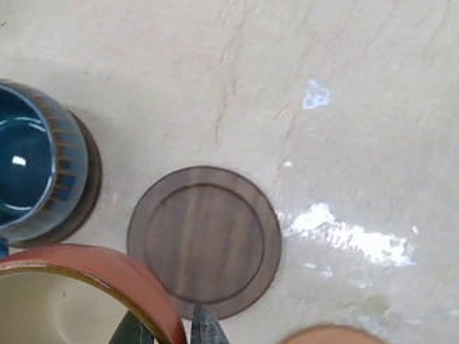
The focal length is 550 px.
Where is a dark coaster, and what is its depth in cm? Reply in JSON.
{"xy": [203, 228], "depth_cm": 32.1}
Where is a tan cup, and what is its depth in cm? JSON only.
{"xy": [17, 330], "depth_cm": 15.3}
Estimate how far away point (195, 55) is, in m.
0.324
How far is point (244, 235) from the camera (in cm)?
31.8
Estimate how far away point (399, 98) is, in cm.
31.3
